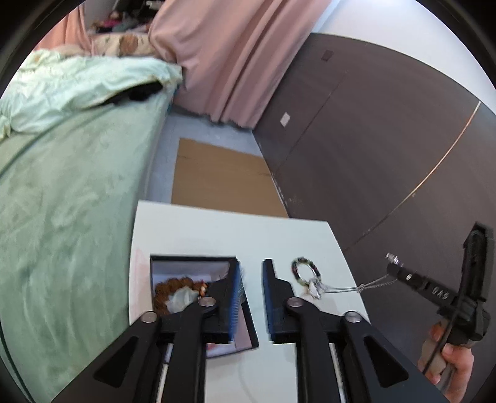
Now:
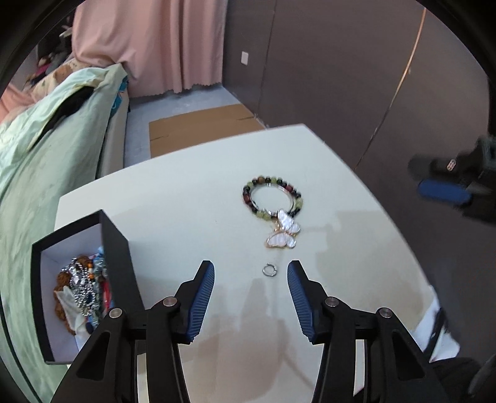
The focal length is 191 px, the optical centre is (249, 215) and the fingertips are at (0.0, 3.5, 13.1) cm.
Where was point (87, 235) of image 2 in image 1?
[197, 265]
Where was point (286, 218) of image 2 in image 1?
[313, 287]
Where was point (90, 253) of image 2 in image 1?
[191, 276]
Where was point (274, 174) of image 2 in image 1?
[308, 257]
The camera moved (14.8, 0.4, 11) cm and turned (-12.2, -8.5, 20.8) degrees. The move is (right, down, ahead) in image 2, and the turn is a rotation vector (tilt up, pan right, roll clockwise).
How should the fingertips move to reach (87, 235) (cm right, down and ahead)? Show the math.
Same point in image 1: (197, 265)
Lens distortion: too large to triangulate
Estimated depth ≈ 12.6 cm
Right of the camera ≈ -14.6 cm
Down from the camera ≈ 1.8 cm
Offset = (right, down, depth) − fingertips = (-14.6, 1.8, 12.6) − (0.0, 3.5, 13.1) = (-14.6, -1.7, -0.5) cm
Between the fingers? no
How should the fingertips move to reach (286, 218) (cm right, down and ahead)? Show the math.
Same point in image 1: (313, 287)
Lens distortion: too large to triangulate
Estimated depth ≈ 19.2 cm
Right of the camera = (x − centre x) × depth ÷ focal length = (286 − 249) × 19.2 ÷ 191 = 3.7 cm
Down from the camera = (y − centre y) × depth ÷ focal length = (218 − 215) × 19.2 ÷ 191 = 0.3 cm
Offset = (right, down, depth) − fingertips = (3.7, 0.3, 19.2) − (0.0, 3.5, 13.1) = (3.7, -3.2, 6.1) cm
Between the fingers? no
